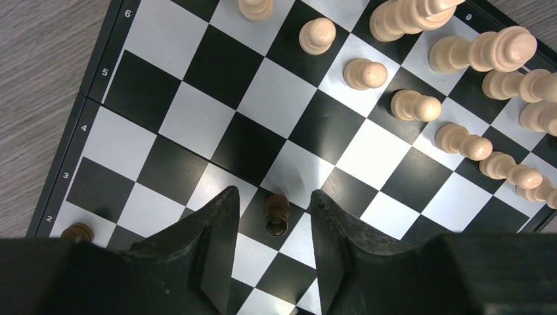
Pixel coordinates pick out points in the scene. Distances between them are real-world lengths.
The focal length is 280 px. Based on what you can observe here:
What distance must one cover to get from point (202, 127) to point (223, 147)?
0.051 feet

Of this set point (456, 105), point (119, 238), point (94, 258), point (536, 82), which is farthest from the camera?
point (119, 238)

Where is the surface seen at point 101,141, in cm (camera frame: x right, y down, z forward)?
(-9.7, -1.0, 15.5)

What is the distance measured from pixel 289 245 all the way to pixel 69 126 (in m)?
0.14

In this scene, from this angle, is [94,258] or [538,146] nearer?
[94,258]

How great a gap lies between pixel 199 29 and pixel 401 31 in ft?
0.31

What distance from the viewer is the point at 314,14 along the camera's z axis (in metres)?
0.14

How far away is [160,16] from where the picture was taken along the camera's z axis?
0.450 feet

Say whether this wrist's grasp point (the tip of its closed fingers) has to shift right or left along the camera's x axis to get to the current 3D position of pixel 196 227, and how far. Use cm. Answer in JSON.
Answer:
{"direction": "left", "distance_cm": 2.4}

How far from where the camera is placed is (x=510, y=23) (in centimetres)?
14.2

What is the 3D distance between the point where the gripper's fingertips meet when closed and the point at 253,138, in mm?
32

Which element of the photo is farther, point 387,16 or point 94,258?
point 387,16

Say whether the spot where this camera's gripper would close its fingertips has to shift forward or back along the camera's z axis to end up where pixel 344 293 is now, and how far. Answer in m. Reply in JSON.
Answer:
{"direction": "back", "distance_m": 0.079}

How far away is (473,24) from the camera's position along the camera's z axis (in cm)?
14.1

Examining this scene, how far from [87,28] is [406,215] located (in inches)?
8.29

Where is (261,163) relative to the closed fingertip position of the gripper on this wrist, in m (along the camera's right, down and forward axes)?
(-0.007, -0.016, 0.011)

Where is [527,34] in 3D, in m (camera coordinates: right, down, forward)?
(0.087, -0.044, 0.098)

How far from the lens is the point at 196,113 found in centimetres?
15.1

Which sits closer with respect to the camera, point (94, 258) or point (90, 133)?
point (94, 258)

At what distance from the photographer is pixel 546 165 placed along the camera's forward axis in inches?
6.48

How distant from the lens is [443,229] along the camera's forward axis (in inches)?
6.93

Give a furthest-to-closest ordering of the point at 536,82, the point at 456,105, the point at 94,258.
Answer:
the point at 456,105, the point at 536,82, the point at 94,258

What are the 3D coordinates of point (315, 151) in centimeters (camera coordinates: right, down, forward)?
(2.1, -0.4, 15.9)

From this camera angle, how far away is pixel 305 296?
0.19 m

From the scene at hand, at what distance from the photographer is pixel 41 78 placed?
0.523 feet

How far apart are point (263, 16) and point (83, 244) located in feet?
0.42
